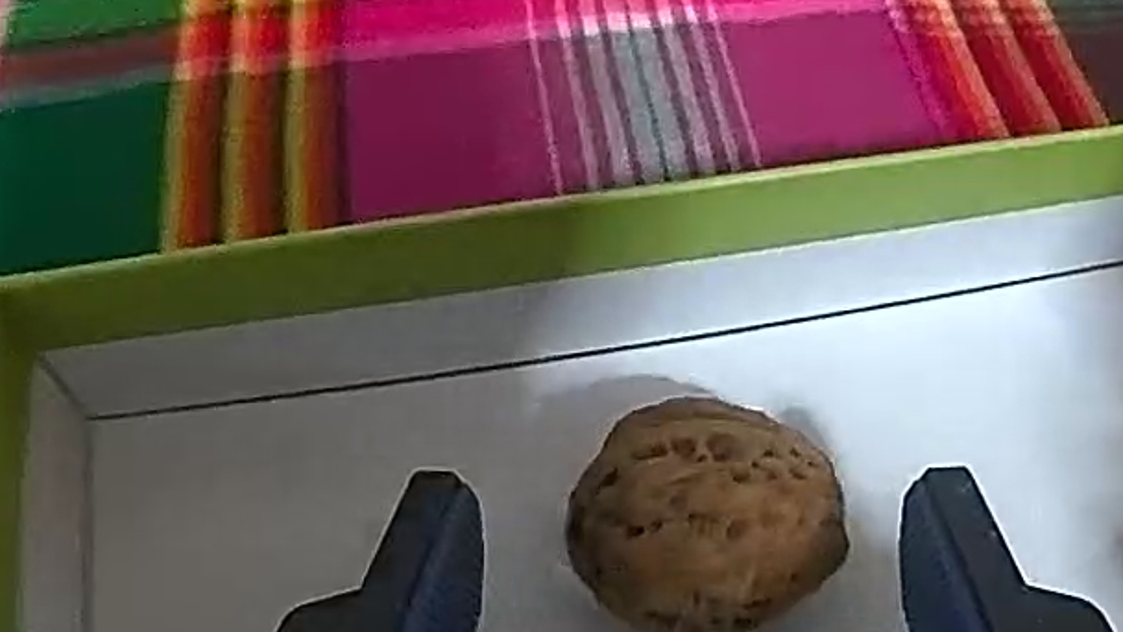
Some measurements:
* **the walnut at (704, 518) aperture needed:** 2.8 centimeters.
